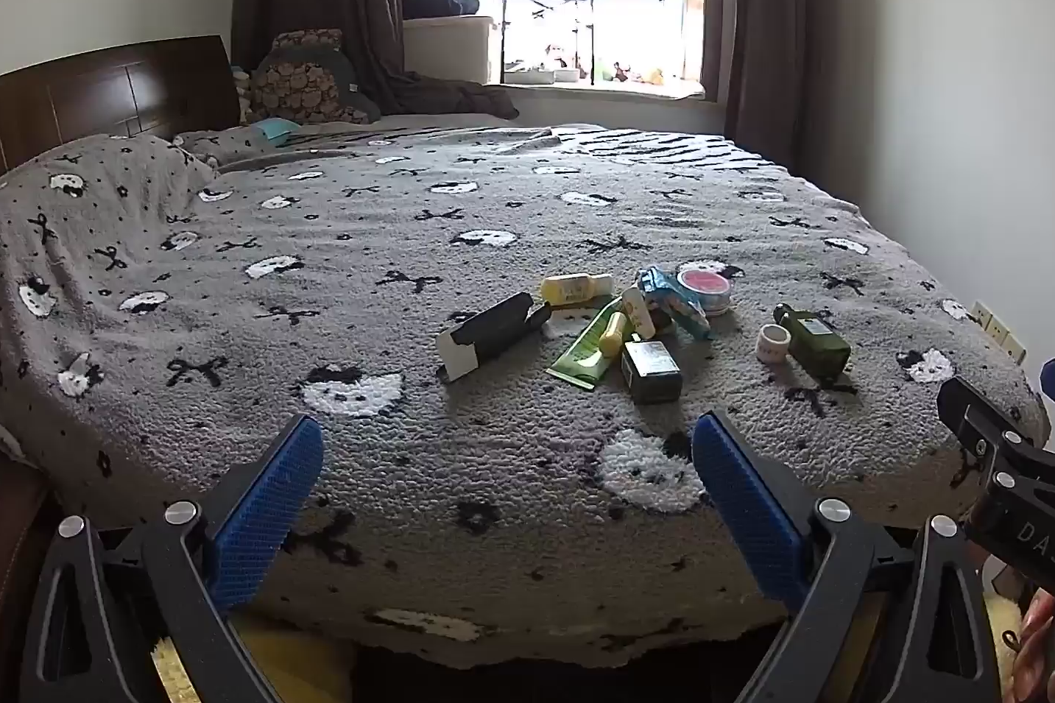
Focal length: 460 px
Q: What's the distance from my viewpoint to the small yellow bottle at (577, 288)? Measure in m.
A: Roughly 0.486 meters.
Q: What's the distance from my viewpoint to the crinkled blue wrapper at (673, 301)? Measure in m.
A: Roughly 0.420 meters.
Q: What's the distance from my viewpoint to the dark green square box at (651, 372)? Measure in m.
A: Roughly 0.350 meters.
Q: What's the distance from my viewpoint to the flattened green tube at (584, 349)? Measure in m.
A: Roughly 0.415 meters.
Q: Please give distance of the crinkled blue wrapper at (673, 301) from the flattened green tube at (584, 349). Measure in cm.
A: Roughly 9.9 centimeters.
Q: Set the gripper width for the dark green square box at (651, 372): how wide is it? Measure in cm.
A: Roughly 4.8 centimeters.
